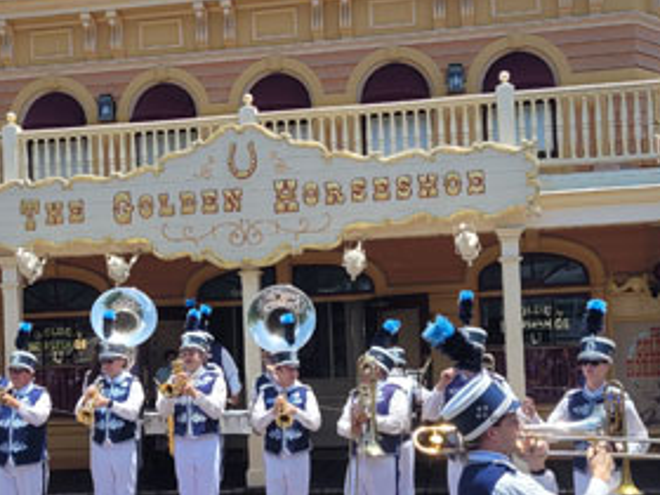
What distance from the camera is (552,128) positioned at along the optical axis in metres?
15.1

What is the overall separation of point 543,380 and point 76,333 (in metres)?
7.16

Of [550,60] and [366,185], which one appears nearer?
[366,185]

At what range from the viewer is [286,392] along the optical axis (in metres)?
9.35

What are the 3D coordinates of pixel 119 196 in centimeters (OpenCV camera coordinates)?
(-260, -63, 1328)

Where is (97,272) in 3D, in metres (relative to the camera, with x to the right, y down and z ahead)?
(-3.66, 0.39, 16.87)

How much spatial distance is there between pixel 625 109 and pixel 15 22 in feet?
31.5

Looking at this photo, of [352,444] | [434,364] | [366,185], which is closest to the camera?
[352,444]

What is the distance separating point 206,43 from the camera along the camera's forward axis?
1712 cm

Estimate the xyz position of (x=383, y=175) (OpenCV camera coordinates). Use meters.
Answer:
(0.62, -0.85, 13.10)

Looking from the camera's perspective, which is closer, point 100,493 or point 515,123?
point 100,493

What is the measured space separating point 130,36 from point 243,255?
5.87 m

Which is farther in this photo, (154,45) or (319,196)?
(154,45)

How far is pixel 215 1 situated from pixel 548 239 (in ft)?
20.3

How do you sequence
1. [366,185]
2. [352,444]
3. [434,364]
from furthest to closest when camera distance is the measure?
[434,364] → [366,185] → [352,444]

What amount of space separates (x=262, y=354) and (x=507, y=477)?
9.59m

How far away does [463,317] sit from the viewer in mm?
10675

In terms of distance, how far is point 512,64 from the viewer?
16864 millimetres

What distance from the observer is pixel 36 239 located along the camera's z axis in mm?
13346

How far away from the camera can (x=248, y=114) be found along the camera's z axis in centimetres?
1326

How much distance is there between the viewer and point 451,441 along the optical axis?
712cm

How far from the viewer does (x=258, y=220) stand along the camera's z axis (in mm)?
13086

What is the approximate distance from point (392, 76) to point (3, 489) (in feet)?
32.3
